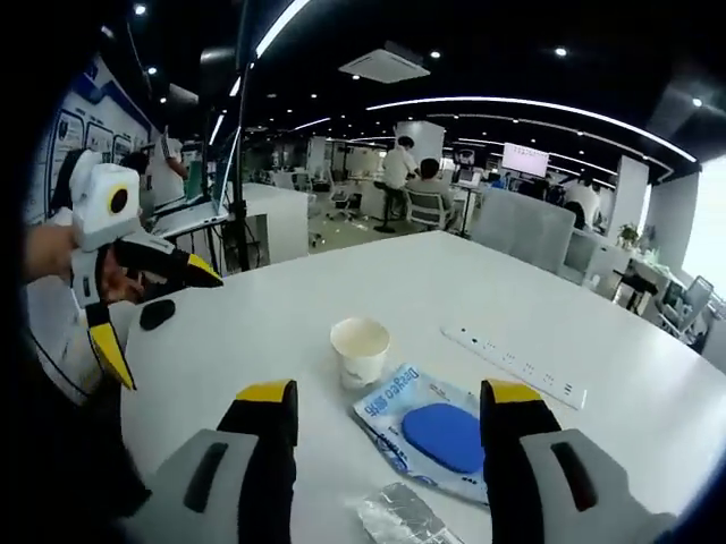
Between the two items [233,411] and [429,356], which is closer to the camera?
[233,411]

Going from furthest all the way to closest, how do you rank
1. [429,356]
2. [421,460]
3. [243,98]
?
[243,98] → [429,356] → [421,460]

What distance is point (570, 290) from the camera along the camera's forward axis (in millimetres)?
644

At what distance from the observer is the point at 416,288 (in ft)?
1.888

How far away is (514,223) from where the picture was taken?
972 mm

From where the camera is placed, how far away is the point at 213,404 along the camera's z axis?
0.230 metres

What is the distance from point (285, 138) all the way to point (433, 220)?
4542 millimetres

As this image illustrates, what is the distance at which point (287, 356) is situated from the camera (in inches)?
13.32

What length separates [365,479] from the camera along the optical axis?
0.608 feet

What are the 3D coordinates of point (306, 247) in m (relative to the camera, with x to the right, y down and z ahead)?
(-0.755, -0.289, 2.248)

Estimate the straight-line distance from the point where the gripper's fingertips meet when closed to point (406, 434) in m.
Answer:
0.162

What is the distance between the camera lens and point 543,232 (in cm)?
87.8

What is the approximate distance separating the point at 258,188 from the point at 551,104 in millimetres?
4465

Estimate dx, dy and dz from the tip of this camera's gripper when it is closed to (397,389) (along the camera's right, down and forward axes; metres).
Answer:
(0.005, 0.088, 0.158)

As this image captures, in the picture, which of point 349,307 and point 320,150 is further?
point 320,150

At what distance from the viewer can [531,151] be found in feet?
7.962

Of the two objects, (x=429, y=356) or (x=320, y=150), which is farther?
(x=320, y=150)

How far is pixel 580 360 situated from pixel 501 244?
750 millimetres

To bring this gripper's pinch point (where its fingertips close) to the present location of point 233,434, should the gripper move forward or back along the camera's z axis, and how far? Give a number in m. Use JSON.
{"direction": "back", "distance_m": 0.073}

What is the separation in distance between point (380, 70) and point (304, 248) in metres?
2.854

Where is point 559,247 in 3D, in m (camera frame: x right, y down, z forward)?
(0.747, -0.127, 0.826)

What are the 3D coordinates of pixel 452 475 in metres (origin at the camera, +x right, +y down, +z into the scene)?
(0.072, 0.211, 0.184)

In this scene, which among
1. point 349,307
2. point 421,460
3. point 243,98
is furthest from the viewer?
point 243,98

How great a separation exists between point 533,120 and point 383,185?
350.9 cm

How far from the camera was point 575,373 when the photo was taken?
1.046 ft

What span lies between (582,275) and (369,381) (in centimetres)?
168.5

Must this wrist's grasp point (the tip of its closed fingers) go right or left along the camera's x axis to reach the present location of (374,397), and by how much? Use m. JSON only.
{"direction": "left", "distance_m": 0.023}
